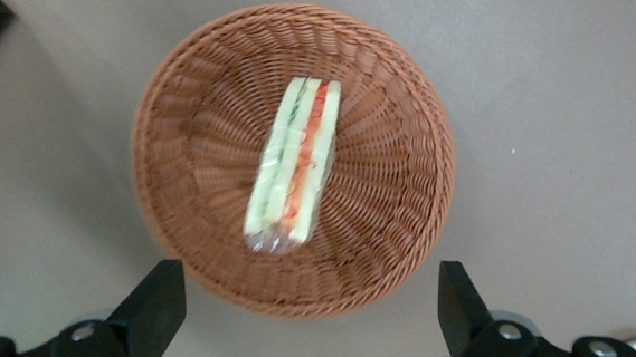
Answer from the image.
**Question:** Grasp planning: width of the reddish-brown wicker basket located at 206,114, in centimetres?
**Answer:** roughly 28.7 centimetres

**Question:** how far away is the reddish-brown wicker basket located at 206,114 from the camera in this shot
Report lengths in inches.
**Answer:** Estimated at 16.8 inches.

